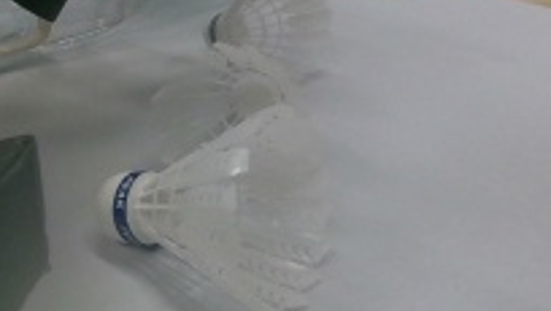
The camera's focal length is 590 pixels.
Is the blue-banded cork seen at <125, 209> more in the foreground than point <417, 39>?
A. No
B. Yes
B. Yes
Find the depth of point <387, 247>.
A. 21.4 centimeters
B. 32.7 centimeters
A. 21.4 centimeters
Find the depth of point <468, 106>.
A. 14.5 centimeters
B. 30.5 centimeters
B. 30.5 centimeters
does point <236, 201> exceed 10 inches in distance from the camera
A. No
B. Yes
A. No
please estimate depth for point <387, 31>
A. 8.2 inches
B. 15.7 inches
B. 15.7 inches
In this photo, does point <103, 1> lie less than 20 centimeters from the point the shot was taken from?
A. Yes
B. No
B. No
